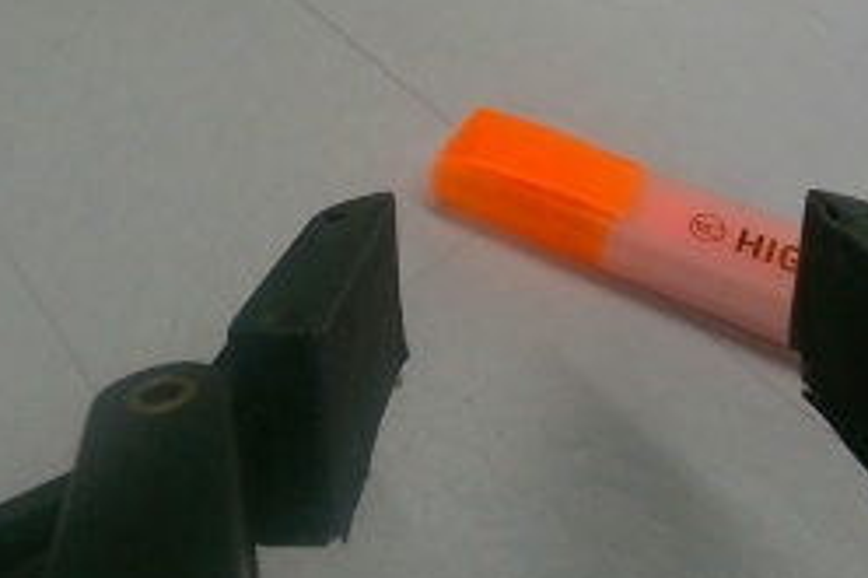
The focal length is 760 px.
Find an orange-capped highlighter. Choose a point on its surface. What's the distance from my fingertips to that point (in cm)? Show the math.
Where the fingertips would meet: pixel (590, 250), depth ≈ 11.2 cm
Orange-capped highlighter: pixel (565, 194), depth ≈ 15.2 cm
Ahead = object depth - fingertip depth = 15.2 - 11.2 = 4.0 cm
Right of the fingertips ≈ -0.2 cm
Down from the fingertips ≈ -0.9 cm
Straight-line distance = √(ahead² + right² + down²) = √(4.0² + (-0.2)² + (-0.9)²) = 4.1 cm
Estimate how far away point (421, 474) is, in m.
0.13
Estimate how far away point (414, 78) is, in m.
0.19
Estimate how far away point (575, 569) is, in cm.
12.3
